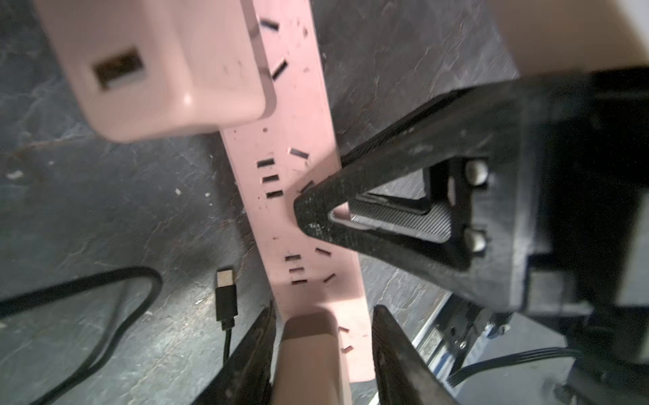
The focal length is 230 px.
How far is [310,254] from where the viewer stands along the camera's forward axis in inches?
3.93

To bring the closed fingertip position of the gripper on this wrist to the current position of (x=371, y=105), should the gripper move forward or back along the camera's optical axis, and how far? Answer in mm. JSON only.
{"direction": "forward", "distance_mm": 50}

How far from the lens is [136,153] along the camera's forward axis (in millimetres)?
92

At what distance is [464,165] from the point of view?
0.066m

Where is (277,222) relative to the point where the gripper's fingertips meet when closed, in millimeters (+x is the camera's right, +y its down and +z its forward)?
(-19, -39, 0)

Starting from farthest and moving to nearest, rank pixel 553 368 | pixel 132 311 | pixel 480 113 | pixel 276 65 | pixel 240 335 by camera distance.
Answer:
pixel 553 368
pixel 240 335
pixel 132 311
pixel 276 65
pixel 480 113

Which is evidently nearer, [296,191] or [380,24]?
[296,191]

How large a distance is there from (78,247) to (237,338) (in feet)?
0.269

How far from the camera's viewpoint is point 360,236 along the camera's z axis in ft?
0.276

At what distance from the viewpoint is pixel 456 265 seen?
0.074 metres

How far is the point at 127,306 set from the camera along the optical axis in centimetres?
9.8

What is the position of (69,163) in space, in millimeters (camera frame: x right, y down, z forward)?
(-93, -10, 83)

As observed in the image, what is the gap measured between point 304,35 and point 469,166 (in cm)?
6.6

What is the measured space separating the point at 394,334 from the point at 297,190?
0.197ft

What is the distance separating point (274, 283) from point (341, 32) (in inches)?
5.12

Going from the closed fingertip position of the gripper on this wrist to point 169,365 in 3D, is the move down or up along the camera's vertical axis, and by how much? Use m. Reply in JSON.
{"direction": "down", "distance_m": 0.028}

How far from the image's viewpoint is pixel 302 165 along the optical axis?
89 millimetres

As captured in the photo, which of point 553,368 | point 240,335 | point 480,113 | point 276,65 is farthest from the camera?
point 553,368

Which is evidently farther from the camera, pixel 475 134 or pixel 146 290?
pixel 146 290

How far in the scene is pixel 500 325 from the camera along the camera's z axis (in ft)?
0.969

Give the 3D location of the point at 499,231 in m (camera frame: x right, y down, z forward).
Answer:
(0.050, 0.010, 0.064)

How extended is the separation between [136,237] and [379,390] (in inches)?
4.57

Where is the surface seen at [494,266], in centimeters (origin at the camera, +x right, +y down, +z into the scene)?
(5.1, 2.0, 6.7)

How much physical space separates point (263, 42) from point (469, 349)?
31.7 cm

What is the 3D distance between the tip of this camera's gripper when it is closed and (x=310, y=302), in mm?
13

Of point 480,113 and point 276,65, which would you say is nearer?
point 480,113

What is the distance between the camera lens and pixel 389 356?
0.077 meters
